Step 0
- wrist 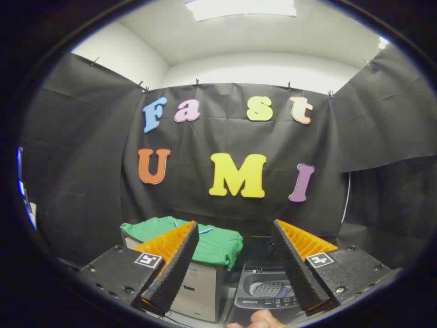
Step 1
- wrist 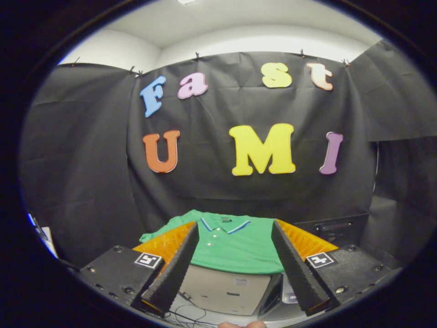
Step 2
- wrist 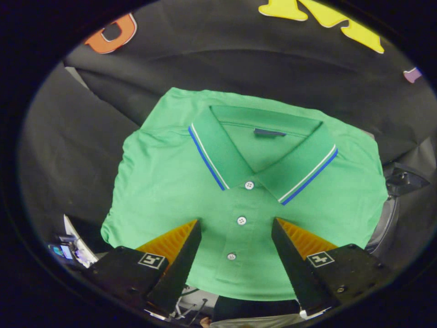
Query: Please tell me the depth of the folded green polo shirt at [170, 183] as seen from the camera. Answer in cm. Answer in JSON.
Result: {"result_cm": 16.3}
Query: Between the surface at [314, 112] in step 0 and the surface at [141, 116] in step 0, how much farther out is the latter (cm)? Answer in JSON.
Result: {"result_cm": 24.4}
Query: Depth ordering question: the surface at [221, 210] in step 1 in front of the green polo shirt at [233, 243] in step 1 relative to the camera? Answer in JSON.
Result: {"result": false}
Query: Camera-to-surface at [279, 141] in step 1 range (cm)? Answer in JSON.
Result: {"result_cm": 75.1}
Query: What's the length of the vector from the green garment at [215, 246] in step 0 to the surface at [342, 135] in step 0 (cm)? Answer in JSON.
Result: {"result_cm": 108.6}
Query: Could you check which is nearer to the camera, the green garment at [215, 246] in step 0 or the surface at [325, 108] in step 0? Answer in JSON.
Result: {"result": "green garment at [215, 246] in step 0"}
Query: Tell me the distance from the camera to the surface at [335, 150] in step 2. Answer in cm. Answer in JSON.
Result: {"result_cm": 12.5}
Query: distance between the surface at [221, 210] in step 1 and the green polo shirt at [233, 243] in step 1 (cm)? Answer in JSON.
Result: {"result_cm": 56.4}
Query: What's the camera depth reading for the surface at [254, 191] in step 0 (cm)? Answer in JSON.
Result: {"result_cm": 89.2}
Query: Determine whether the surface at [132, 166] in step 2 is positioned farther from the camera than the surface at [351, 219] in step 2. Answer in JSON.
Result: {"result": true}
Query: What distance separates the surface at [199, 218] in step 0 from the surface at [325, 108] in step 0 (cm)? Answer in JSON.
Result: {"result_cm": 137.2}
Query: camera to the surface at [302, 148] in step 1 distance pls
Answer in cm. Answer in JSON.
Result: {"result_cm": 73.3}
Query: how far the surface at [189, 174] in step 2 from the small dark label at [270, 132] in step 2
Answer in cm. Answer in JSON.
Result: {"result_cm": 10.1}
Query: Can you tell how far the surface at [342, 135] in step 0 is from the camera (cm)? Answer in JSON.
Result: {"result_cm": 73.8}
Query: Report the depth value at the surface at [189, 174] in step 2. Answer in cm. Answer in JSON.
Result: {"result_cm": 16.1}
